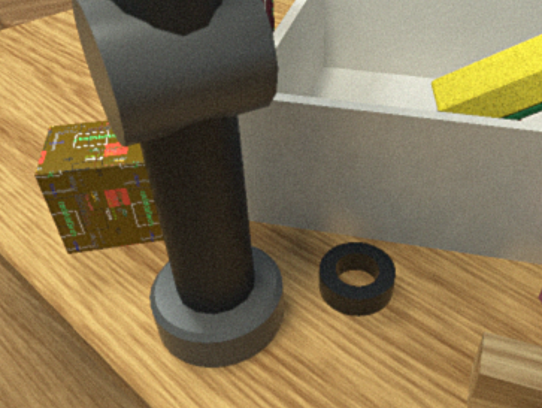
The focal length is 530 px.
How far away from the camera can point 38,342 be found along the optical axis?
4.014 feet

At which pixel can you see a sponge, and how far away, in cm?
(521, 78), 36.2 cm

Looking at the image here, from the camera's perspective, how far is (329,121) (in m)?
0.371

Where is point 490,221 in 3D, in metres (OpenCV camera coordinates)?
(0.166, 0.014, 0.387)

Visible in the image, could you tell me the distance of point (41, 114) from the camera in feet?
1.983

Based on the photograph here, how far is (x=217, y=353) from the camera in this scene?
337mm

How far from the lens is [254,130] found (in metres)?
0.394

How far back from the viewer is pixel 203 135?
0.840 ft

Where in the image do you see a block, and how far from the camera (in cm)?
[524,384], 28.1 cm

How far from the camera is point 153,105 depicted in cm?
22.7

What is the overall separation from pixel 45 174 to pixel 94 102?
0.255 meters

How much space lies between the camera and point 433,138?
0.356 meters

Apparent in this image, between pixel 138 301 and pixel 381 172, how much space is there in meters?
0.201

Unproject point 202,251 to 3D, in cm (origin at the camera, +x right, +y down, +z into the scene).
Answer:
(-3.8, 2.7, 30.4)
